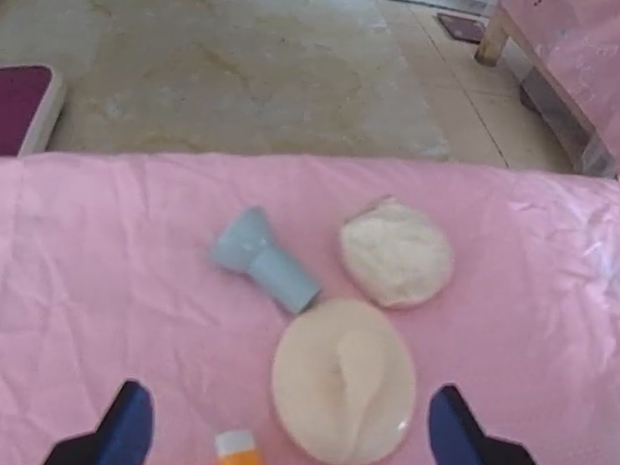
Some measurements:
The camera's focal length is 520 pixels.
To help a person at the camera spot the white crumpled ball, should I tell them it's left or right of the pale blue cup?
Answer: right
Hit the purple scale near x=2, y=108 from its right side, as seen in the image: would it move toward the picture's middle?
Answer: no
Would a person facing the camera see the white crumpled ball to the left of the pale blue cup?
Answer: yes
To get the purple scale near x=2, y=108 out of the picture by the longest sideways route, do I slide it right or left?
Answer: right
